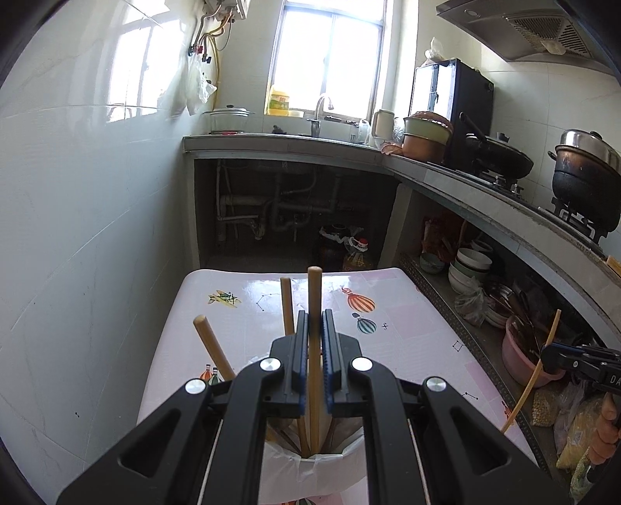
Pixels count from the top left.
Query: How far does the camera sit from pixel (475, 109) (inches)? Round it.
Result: Around 31in
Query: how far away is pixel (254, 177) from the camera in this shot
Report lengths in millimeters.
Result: Around 1455mm
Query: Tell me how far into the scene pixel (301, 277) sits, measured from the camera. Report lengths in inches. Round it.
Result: Around 23in
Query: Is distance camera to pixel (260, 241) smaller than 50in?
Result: No
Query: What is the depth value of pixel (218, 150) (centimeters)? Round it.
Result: Around 92cm
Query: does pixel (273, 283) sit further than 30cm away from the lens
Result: Yes
